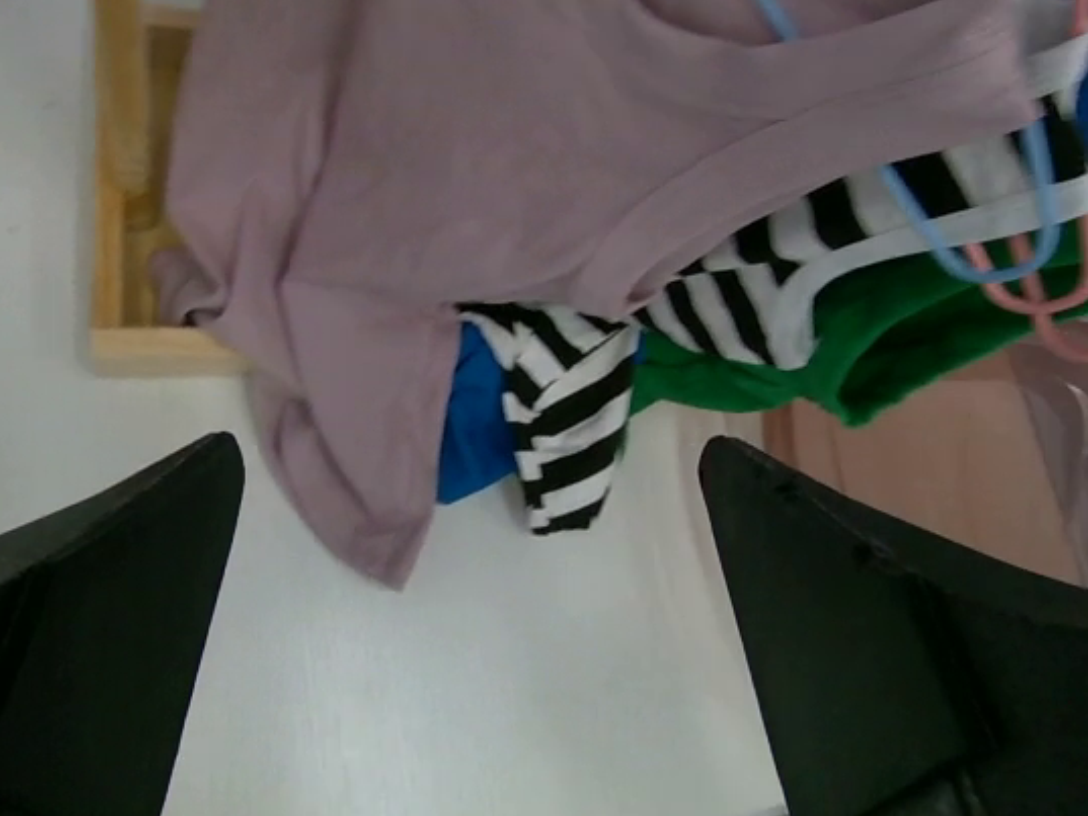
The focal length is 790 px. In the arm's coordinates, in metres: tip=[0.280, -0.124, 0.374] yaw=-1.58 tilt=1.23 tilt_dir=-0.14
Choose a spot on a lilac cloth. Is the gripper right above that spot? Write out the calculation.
Lilac cloth: pixel (477, 79)
Going straight down, the gripper lands at: (268, 578)
Gap right in the image ~ 0.045 m
Gap up in the image ~ 0.201 m
Image right, in the arm's axes = (cos(yaw), sin(yaw)) = (cos(-1.58), sin(-1.58)) = (-0.009, -1.000)
Image up, in the arm's axes = (-sin(yaw), cos(yaw)) = (1.000, -0.009)
Move = gap right * image right + gap up * image up = 0.045 * (-0.009, -1.000) + 0.201 * (1.000, -0.009) = (0.201, -0.047) m
New position = tip + move = (0.280, -0.124) + (0.201, -0.047) = (0.481, -0.171) m
Length of the move = sqrt(0.201**2 + (-0.047)**2) = 0.206 m
Lined up (within 0.02 m)? 0.206 >= 0.02, so no
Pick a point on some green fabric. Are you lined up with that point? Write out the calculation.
Green fabric: pixel (896, 322)
Going straight down, the gripper lands at: (268, 578)
Gap right in the image ~ 0.240 m
Gap up in the image ~ 0.104 m
Image right, in the arm's axes = (cos(yaw), sin(yaw)) = (cos(-1.58), sin(-1.58)) = (-0.009, -1.000)
Image up, in the arm's axes = (-sin(yaw), cos(yaw)) = (1.000, -0.009)
Move = gap right * image right + gap up * image up = 0.240 * (-0.009, -1.000) + 0.104 * (1.000, -0.009) = (0.102, -0.241) m
New position = tip + move = (0.280, -0.124) + (0.102, -0.241) = (0.382, -0.365) m
Length of the move = sqrt(0.102**2 + (-0.241)**2) = 0.262 m
Lined up (within 0.02 m)? 0.262 >= 0.02, so no
